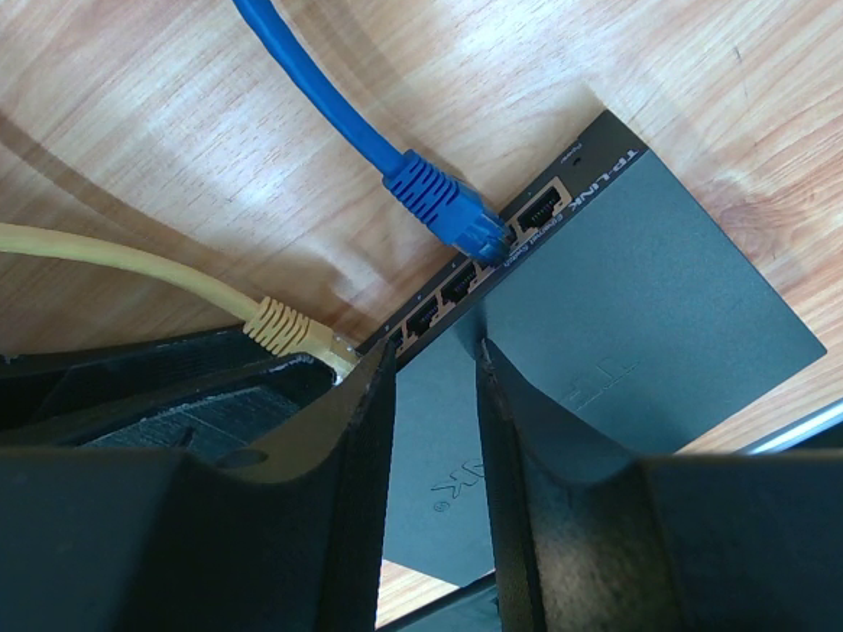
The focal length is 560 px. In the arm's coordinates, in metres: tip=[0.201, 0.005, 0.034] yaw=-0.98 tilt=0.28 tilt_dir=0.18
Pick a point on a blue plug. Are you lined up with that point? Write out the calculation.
Blue plug: at (450, 213)
Going straight down, the gripper lands at: (436, 358)
Gap right in the image ≈ 0.004 m
Gap up in the image ≈ 0.040 m
Image right, in the arm's axes = (cos(yaw), sin(yaw)) = (cos(-0.98), sin(-0.98)) = (0.557, -0.830)
Image up, in the arm's axes = (-sin(yaw), cos(yaw)) = (0.830, 0.557)
Move = gap right * image right + gap up * image up = 0.004 * (0.557, -0.830) + 0.040 * (0.830, 0.557) = (0.035, 0.019) m
Target = tip + move = (0.201, 0.005) + (0.035, 0.019) = (0.236, 0.024) m
Distance to move = sqrt(0.035^2 + 0.019^2) = 0.040 m
Lined up (within 0.02 m)? 0.040 >= 0.02, so no
